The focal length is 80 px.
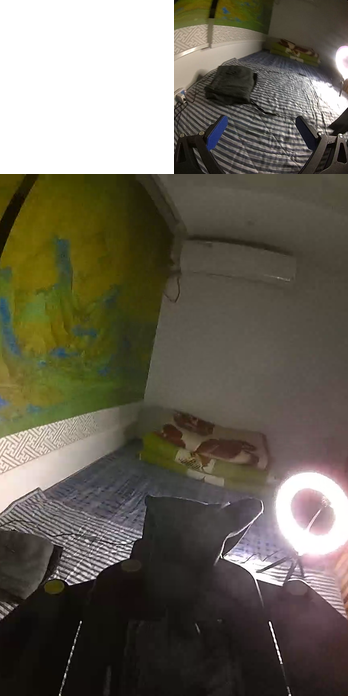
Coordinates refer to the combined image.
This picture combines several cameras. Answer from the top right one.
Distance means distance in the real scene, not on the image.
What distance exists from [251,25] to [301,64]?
87.1 cm

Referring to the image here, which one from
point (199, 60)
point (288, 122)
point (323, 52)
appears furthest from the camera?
point (323, 52)

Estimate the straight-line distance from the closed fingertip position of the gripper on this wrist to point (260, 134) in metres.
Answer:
0.161

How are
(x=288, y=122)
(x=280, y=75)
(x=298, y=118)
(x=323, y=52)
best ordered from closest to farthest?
(x=298, y=118) < (x=288, y=122) < (x=280, y=75) < (x=323, y=52)

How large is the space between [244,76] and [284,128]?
31.6 centimetres

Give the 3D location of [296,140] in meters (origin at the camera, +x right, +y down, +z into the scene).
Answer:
(0.126, 0.185, 0.226)

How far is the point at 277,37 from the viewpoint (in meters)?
1.519

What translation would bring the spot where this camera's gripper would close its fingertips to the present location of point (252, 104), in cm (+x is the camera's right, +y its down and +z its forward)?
(-3.6, 3.4, 22.0)

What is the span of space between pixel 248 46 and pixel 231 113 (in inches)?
38.90

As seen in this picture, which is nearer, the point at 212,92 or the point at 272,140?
the point at 272,140

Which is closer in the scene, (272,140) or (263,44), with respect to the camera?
(272,140)

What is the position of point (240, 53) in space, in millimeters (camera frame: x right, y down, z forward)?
(-244, -395, 910)

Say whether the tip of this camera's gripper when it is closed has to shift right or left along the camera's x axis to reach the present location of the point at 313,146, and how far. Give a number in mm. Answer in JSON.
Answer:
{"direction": "right", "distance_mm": 52}

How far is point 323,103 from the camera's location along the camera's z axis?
1.308 feet

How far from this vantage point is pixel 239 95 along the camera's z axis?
12.97 inches

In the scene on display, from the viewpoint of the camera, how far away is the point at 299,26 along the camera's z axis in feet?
4.069

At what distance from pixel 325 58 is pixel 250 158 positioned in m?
2.127

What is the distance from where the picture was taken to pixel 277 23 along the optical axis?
1.344 m

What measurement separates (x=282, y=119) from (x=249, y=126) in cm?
13.0

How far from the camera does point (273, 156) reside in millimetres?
178

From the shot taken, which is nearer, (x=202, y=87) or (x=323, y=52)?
(x=202, y=87)

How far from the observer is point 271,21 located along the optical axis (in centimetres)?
135.1

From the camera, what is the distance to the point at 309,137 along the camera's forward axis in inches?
2.53

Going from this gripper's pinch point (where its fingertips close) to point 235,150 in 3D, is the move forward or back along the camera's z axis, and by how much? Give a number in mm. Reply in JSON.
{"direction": "forward", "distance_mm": 54}

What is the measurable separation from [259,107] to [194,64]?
481 millimetres

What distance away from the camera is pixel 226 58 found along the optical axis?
0.706m

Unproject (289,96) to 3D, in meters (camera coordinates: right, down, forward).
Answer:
(0.152, 0.048, 0.426)
